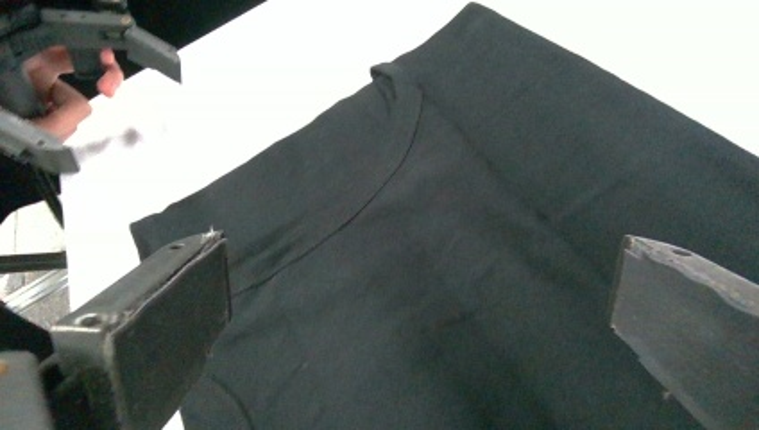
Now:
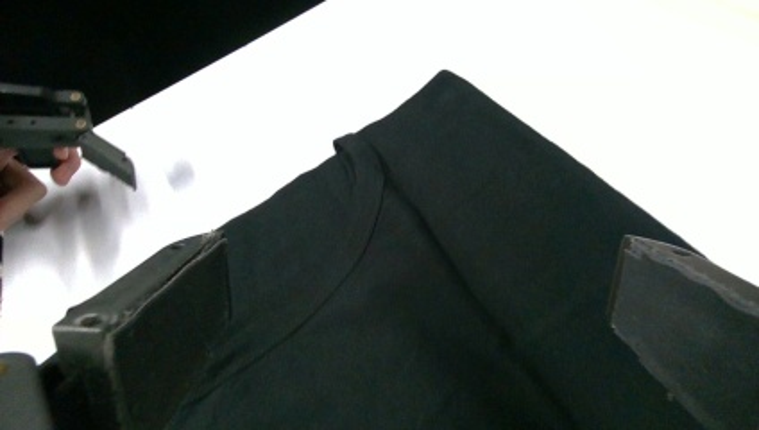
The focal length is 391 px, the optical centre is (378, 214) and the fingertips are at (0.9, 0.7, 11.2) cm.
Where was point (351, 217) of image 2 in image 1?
[391, 131]
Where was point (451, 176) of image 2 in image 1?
[484, 91]
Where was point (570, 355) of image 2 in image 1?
[601, 225]
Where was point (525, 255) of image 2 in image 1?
[556, 149]
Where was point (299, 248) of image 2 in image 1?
[343, 159]
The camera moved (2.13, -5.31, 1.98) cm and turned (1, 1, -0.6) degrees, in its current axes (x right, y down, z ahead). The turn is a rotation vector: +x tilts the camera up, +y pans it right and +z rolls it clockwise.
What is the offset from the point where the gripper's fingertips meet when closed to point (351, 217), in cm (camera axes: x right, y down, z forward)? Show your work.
In image 1: (391, 131)
Lens distortion: small
Without the rotation = (391, 131) rotated by (-1, -1, 0.6) degrees = (385, 138)
Shift in y = 138 - 217 = -79 px
Pixels from centre = 138 - 214 = -76 px
Depth = (focal length * move down - pixels from centre * move ahead) / shift = (391 * (-5.31) - (-76) * 1.98) / (-79) = (-2076.21 - (-150.48)) / (-79) = -1925.73 / (-79) = 24.4 cm
Right of the camera = (x - centre x) * depth / focal length = (351 - 378) * 24.4 / 391 = -1.7 cm
Down from the camera = (y - centre y) * depth / focal length = (217 - 214) * 24.4 / 391 = 0.2 cm
Offset = (right, down, depth) - fingertips = (-1.7, 0.2, 24.4) - (0.9, 0.7, 11.2) = (-2.6, -0.5, 13.2) cm
Would closing now pinch that exact spot? no
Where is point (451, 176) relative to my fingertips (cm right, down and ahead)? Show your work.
In image 1: (484, 91)
Lens distortion: small
Without the rotation = (484, 91) rotated by (-1, -1, 0.6) degrees = (477, 100)
Shift in y = 100 - 176 = -76 px
Pixels from centre = 100 - 214 = -114 px
Depth = (focal length * move down - pixels from centre * move ahead) / shift = (391 * (-5.31) - (-114) * 1.98) / (-76) = (-2076.21 - (-225.72)) / (-76) = -1850.49 / (-76) = 24.3 cm
Right of the camera = (x - centre x) * depth / focal length = (451 - 378) * 24.3 / 391 = 4.5 cm
Down from the camera = (y - centre y) * depth / focal length = (176 - 214) * 24.3 / 391 = -2.4 cm
Offset = (right, down, depth) - fingertips = (4.5, -2.4, 24.3) - (0.9, 0.7, 11.2) = (3.6, -3.1, 13.1) cm
Would closing now pinch that exact spot? no
